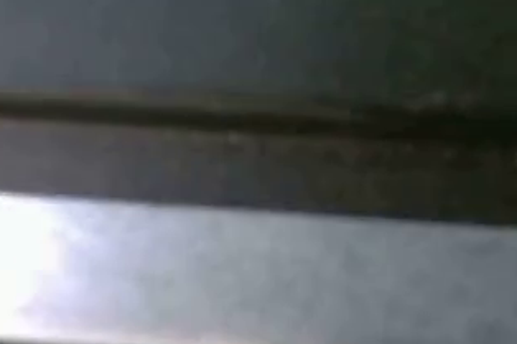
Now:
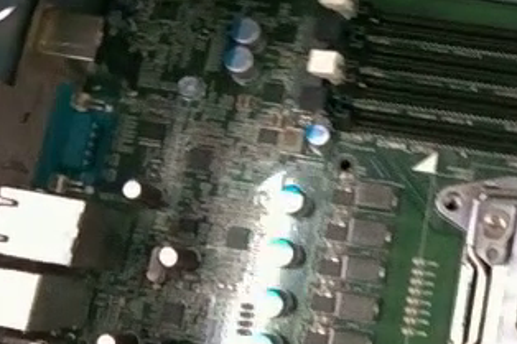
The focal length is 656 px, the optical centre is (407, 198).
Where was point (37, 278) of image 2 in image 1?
out of view
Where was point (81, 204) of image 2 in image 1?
out of view
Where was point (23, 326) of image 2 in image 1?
out of view
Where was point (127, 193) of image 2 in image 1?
out of view
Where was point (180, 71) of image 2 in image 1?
out of view
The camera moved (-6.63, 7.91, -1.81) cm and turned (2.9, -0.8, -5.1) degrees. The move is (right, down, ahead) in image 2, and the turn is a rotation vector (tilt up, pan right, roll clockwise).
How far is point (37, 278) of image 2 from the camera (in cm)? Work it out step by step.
In image 1: out of view, so can't triangulate
Estimated depth ≈ 15.8 cm
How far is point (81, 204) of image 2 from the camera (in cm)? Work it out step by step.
In image 1: out of view, so can't triangulate
Estimated depth ≈ 16.0 cm
